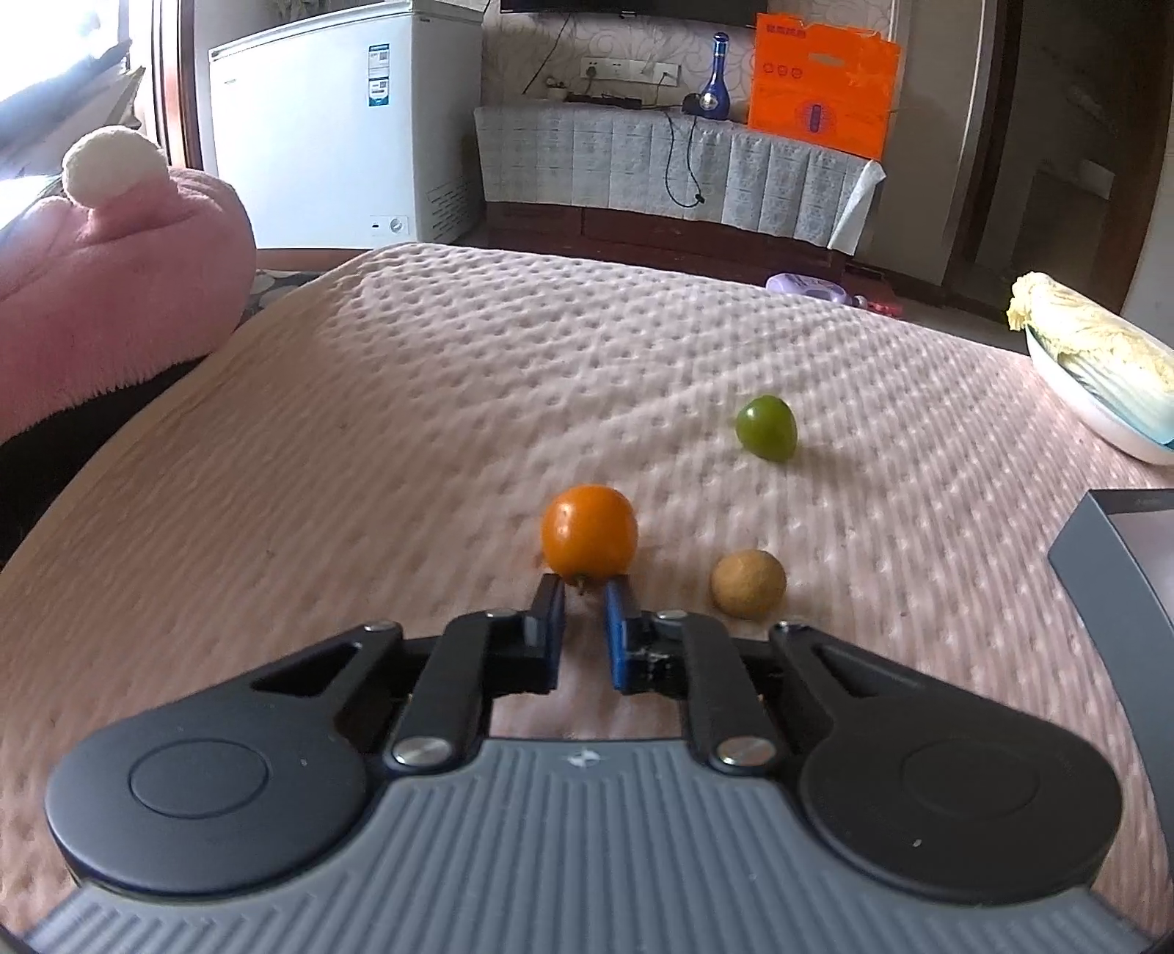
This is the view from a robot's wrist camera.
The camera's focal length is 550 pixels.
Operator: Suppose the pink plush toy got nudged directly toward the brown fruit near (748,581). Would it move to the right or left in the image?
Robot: Right.
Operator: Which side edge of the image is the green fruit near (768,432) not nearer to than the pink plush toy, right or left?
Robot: Left.
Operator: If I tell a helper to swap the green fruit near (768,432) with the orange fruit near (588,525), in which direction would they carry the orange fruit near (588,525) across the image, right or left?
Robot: Right.
